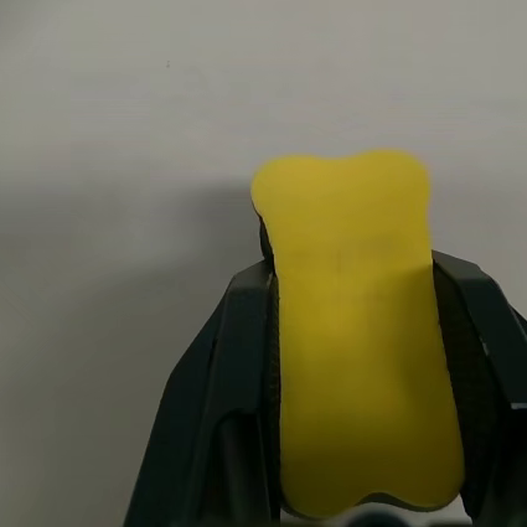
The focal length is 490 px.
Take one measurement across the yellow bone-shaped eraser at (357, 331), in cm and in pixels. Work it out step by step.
Real size ≈ 6.3 cm
Opposite edges: (340, 157), (375, 497)
Apparent size = √((375 - 340)² + (497 - 157)²) = 342 px
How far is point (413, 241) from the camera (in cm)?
9.1
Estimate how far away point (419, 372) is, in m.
0.08
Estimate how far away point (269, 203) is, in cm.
9.7
